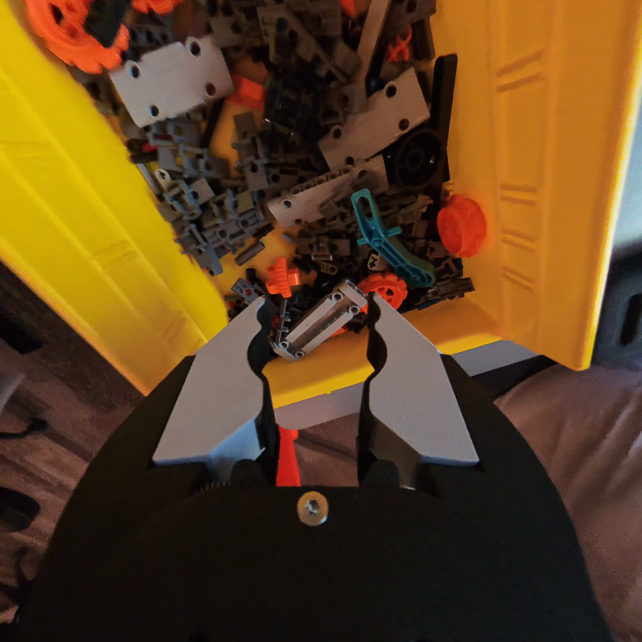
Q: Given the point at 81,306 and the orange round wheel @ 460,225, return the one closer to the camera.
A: The point at 81,306
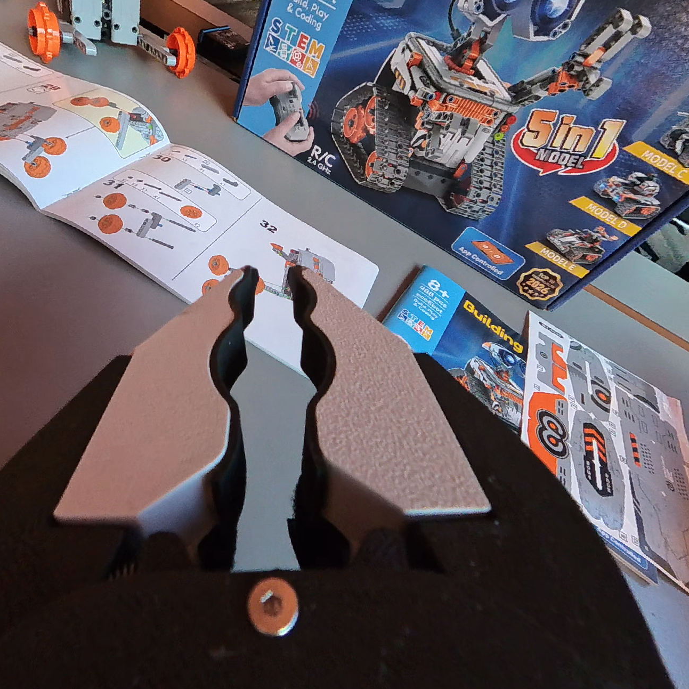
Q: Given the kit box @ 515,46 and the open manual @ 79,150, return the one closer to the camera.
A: The open manual
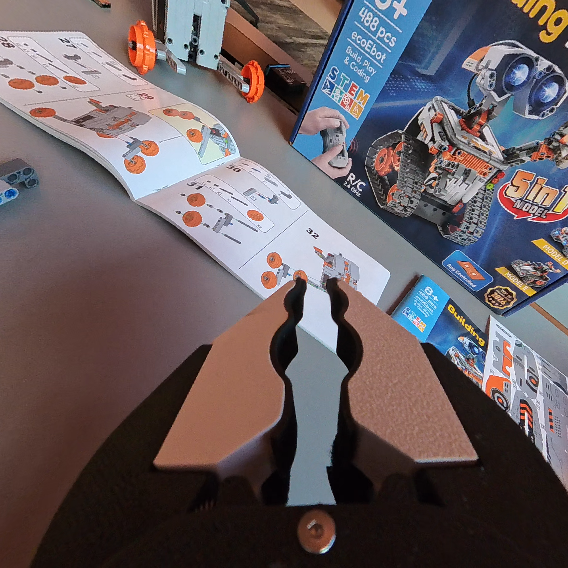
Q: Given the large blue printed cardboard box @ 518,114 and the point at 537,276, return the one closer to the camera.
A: The large blue printed cardboard box @ 518,114
